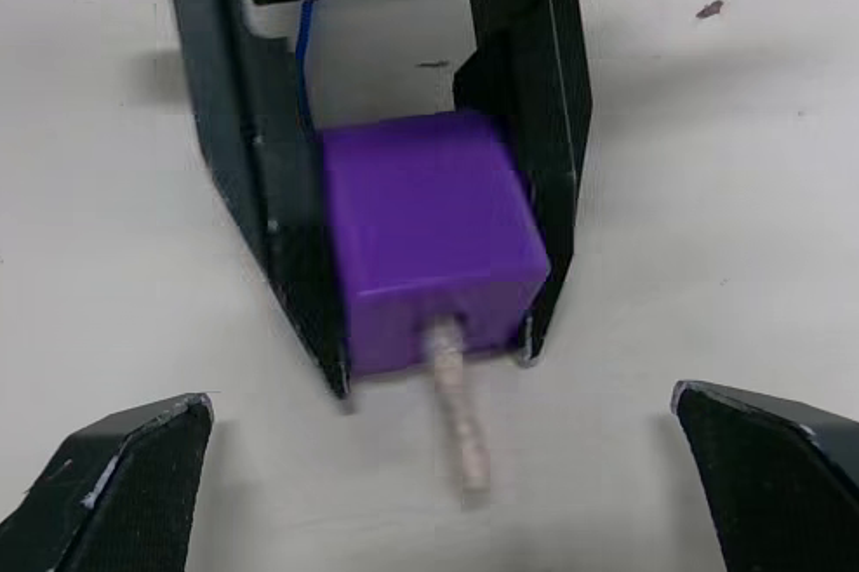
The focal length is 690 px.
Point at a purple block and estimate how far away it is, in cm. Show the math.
Location: (432, 235)
Endpoints: (334, 255), (533, 223)
Span in pixels = sqrt((533 - 334)^2 + (255 - 223)^2) = 202 px
True span ≈ 2.9 cm
Depth = focal length * true span / span in pixels = 690 * 2.9 / 202 = 9.9 cm
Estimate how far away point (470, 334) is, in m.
0.107
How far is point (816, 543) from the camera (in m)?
0.070
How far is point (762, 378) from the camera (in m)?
0.111
